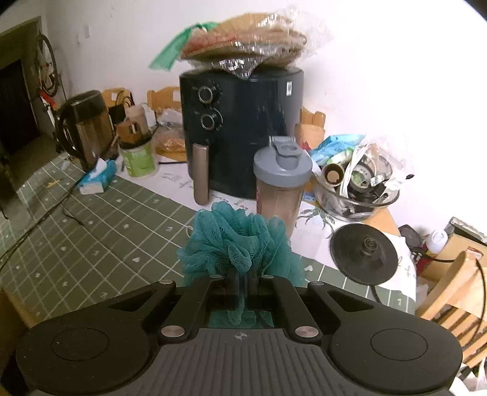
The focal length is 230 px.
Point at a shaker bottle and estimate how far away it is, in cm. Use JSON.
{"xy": [283, 165], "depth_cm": 29.6}
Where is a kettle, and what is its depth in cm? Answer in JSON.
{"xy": [83, 125], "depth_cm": 52.7}
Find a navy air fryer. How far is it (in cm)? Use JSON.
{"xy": [230, 114], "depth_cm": 37.4}
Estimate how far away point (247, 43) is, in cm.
26.4
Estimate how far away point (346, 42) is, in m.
0.434
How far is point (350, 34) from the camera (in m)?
0.413
